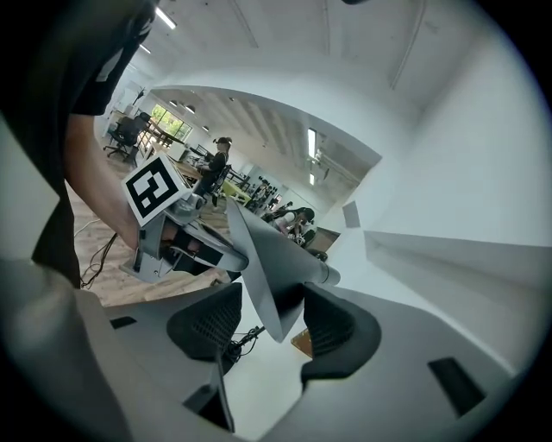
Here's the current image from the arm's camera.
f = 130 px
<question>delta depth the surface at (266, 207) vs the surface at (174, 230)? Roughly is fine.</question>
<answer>Approximately 5.3 meters.</answer>
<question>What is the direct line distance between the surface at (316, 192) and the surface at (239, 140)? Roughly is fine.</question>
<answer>Approximately 4.5 meters.</answer>
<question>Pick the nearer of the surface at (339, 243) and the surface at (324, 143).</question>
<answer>The surface at (339, 243).</answer>
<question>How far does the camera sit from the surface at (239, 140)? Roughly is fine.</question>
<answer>Approximately 5.8 meters.</answer>
